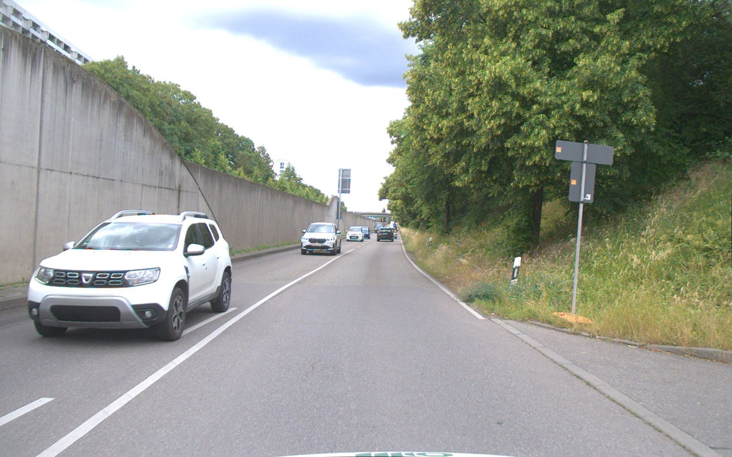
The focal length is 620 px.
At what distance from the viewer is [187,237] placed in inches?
391

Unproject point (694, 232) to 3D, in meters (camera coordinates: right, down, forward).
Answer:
(6.46, 0.14, 12.32)

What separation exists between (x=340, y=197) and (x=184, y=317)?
65745 mm

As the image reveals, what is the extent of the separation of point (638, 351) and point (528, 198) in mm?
10703

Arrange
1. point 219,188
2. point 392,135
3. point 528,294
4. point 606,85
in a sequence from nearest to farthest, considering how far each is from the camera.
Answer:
point 528,294
point 606,85
point 219,188
point 392,135

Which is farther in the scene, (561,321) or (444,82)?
(444,82)

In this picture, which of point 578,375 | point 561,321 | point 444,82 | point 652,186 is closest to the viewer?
point 578,375

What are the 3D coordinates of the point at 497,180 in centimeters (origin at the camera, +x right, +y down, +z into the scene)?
(348, -118, 1713)

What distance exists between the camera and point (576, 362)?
709cm

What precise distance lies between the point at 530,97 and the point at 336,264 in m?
12.2

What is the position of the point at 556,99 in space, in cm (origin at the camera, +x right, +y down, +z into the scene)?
(429, -278, 1429)

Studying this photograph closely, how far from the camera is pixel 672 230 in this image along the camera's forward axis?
12761 mm

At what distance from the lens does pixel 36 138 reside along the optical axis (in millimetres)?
12480

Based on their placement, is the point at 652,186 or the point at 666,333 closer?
the point at 666,333

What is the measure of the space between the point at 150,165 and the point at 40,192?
5.58 m

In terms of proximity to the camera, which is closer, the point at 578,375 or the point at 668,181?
the point at 578,375

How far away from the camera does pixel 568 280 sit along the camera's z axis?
12.5 m

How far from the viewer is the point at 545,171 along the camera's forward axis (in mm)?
14971

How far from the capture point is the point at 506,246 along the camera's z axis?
747 inches

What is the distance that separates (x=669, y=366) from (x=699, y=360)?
0.74m

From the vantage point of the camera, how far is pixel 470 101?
49.9 ft

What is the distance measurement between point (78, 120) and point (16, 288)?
14.2 ft

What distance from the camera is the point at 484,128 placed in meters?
15.2
